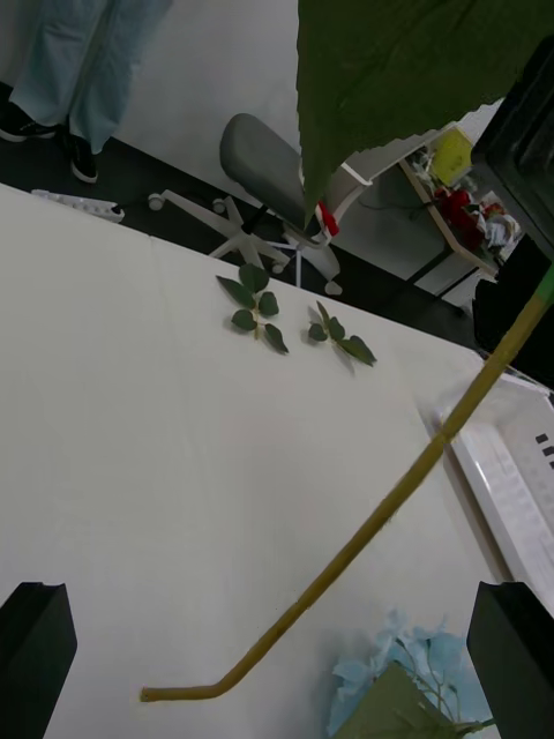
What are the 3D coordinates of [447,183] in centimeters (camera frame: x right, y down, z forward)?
(89.3, -96.7, 232.5)

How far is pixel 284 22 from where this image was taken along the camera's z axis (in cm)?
170.2

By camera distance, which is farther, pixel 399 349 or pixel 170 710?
pixel 399 349

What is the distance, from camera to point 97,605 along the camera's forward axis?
0.285 meters

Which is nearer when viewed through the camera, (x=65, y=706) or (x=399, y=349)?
(x=65, y=706)

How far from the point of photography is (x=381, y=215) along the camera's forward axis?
2706 mm

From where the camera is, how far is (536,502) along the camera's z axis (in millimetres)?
817

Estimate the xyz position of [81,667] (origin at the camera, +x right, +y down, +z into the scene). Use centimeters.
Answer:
(-11.3, 17.5, 26.2)

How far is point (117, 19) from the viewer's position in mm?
1358

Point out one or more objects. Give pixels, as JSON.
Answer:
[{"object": "hanging stalk", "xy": [371, 531]}]

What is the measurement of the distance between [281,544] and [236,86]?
1.972 metres

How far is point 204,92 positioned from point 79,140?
559 millimetres

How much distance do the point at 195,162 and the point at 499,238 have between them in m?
1.436

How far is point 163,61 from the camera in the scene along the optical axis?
1.704m

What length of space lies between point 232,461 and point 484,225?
1.895 m

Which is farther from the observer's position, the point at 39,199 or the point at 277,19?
the point at 277,19

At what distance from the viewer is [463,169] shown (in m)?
2.304

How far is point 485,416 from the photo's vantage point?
0.838 metres
